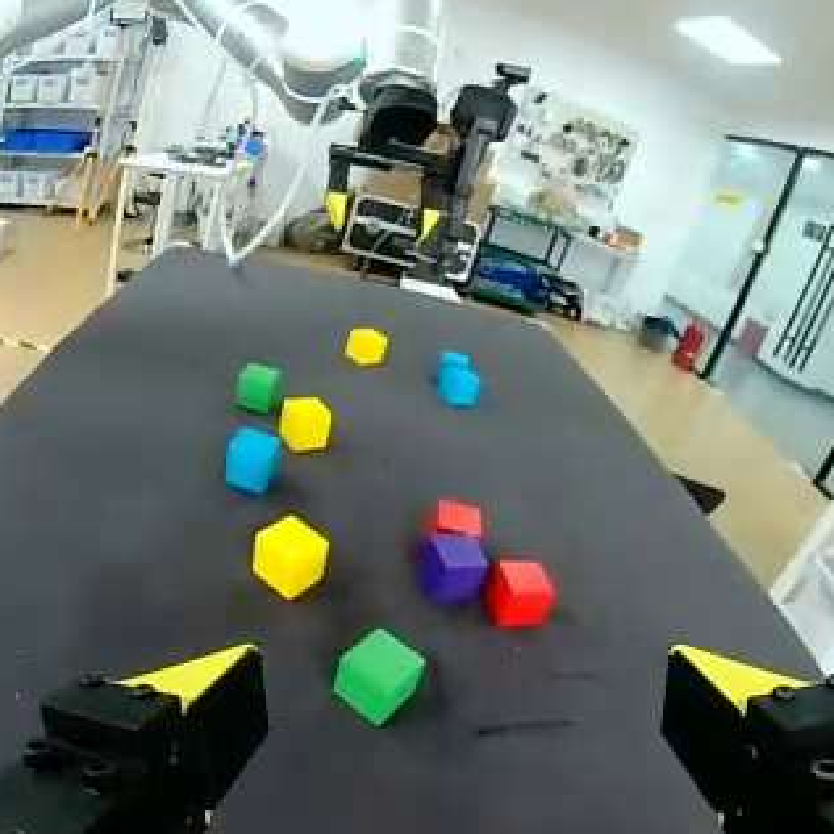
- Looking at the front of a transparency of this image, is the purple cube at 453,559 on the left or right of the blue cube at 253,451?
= right
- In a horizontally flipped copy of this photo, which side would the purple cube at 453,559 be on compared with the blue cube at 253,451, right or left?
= left
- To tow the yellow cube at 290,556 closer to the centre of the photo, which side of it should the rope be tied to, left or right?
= right
